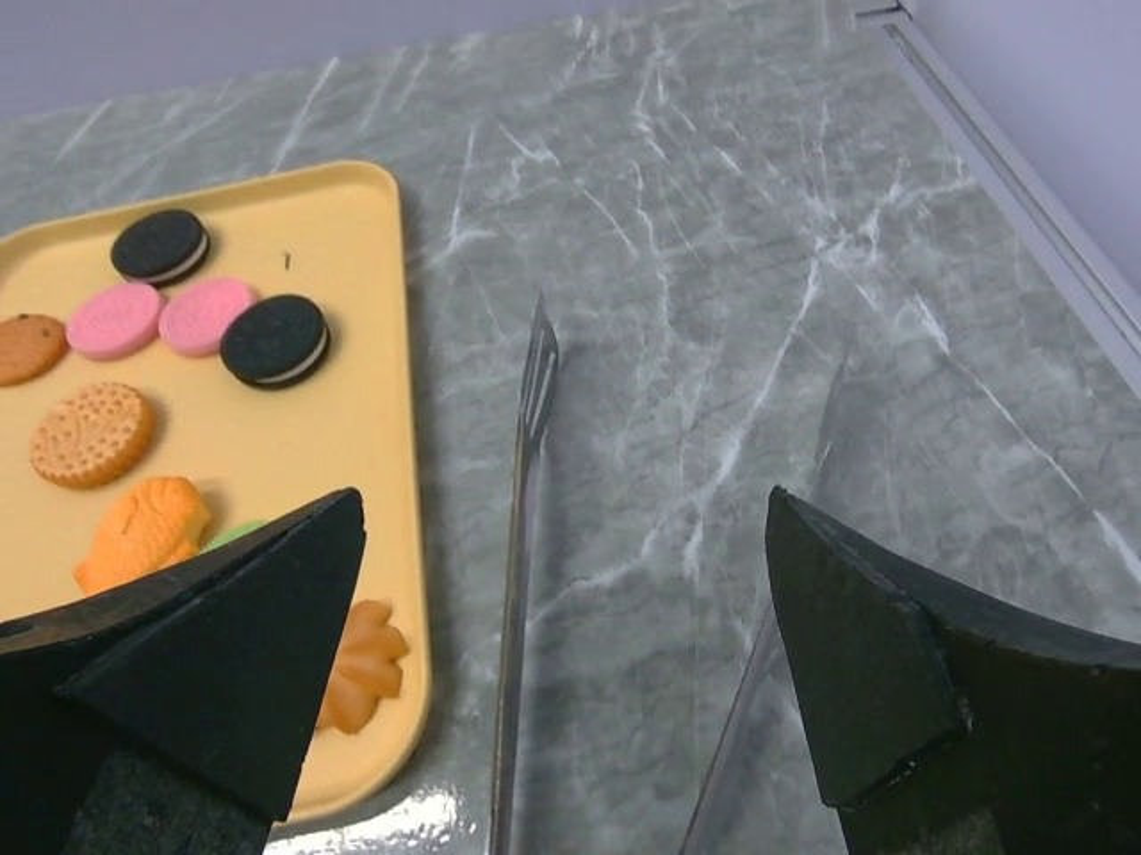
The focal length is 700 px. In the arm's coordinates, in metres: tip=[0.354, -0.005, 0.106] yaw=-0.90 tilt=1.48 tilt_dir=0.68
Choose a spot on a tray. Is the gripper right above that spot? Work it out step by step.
Tray: pixel (314, 232)
Where the gripper would land: (603, 649)
Error right in the image ≈ -0.142 m
Error up in the image ≈ 0.211 m
Image right, in the arm's axes = (cos(yaw), sin(yaw)) = (cos(-0.90), sin(-0.90)) = (0.622, -0.783)
Image up, in the arm's axes = (-sin(yaw), cos(yaw)) = (0.783, 0.622)
Move = error right × image right + error up × image up = -0.142 × (0.622, -0.783) + 0.211 × (0.783, 0.622) = (0.077, 0.242) m
New position = tip + move = (0.354, -0.005) + (0.077, 0.242) = (0.431, 0.237) m
Distance to move = √(0.077² + 0.242²) = 0.254 m
Lined up (within 0.02 m)? 0.254 ≥ 0.02, so no
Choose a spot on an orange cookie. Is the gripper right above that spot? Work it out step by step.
Orange cookie: pixel (97, 431)
Where the gripper would land: (603, 649)
Error right in the image ≈ -0.204 m
Error up in the image ≈ 0.088 m
Image right, in the arm's axes = (cos(yaw), sin(yaw)) = (cos(-0.90), sin(-0.90)) = (0.622, -0.783)
Image up, in the arm's axes = (-sin(yaw), cos(yaw)) = (0.783, 0.622)
Move = error right × image right + error up × image up = -0.204 × (0.622, -0.783) + 0.088 × (0.783, 0.622) = (-0.058, 0.214) m
New position = tip + move = (0.354, -0.005) + (-0.058, 0.214) = (0.296, 0.209) m
Distance to move = √((-0.058)² + 0.214²) = 0.222 m
Lined up (within 0.02 m)? 0.222 ≥ 0.02, so no
